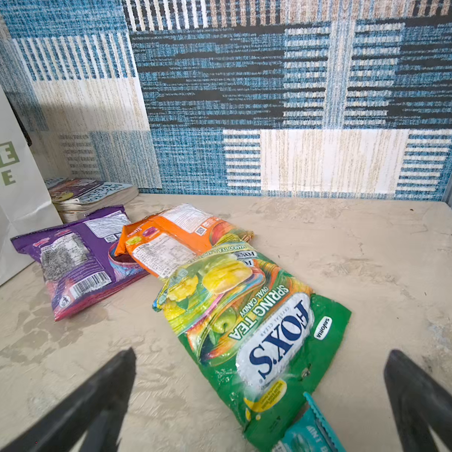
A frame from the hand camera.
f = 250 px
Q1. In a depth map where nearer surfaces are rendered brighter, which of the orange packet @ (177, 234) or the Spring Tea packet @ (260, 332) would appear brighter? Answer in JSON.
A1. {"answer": "the Spring Tea packet"}

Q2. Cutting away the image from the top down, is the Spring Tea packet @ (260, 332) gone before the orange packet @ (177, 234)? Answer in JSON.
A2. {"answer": "no"}

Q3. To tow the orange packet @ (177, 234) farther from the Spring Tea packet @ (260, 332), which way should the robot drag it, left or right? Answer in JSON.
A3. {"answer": "left"}

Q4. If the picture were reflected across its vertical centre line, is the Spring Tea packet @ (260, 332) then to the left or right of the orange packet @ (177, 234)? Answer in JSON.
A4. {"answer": "left"}

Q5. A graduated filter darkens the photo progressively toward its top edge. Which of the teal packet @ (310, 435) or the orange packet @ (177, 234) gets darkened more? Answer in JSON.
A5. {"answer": "the orange packet"}

